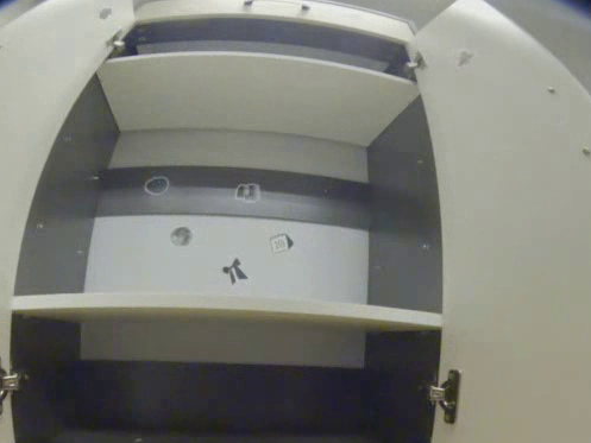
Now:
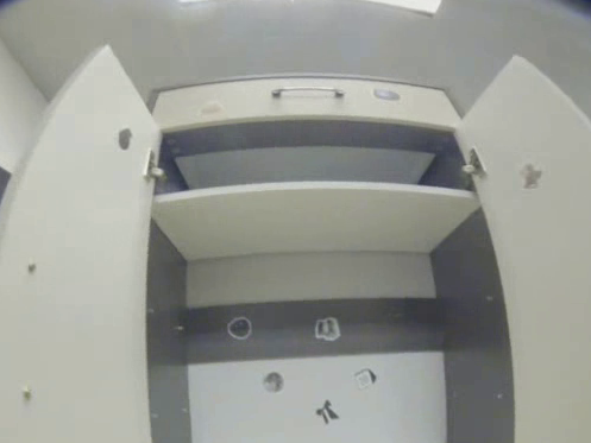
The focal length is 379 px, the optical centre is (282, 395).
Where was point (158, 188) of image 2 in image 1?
[114, 53]
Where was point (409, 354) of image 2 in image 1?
[332, 227]
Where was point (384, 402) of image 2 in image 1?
[299, 267]
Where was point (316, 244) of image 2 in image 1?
[253, 121]
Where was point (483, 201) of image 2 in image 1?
[422, 88]
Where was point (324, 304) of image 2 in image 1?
[249, 172]
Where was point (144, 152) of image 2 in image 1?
[115, 27]
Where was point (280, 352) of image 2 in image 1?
[194, 209]
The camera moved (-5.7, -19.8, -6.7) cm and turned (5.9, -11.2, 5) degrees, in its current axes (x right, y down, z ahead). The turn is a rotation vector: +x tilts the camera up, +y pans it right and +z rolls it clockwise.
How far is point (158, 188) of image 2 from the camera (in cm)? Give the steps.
Match in image 1: (114, 53)
Lens distortion: too large to triangulate
Estimated depth: about 46.8 cm
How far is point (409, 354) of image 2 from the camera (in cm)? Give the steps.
Match in image 1: (332, 227)
Lens distortion: too large to triangulate
Estimated depth: about 71.5 cm
